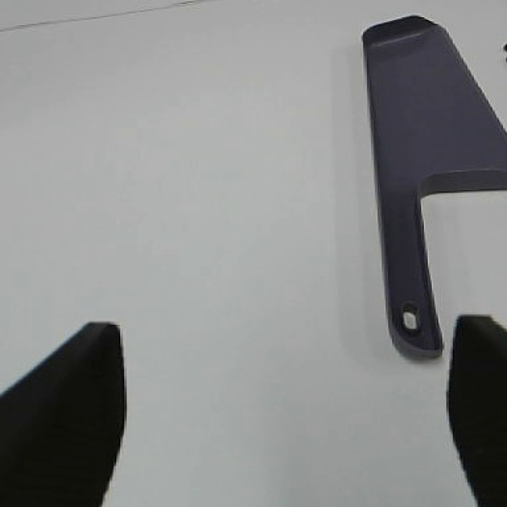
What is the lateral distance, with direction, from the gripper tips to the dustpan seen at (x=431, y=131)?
Right: 4.7 in.

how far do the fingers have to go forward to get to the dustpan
Approximately 14.8 in.

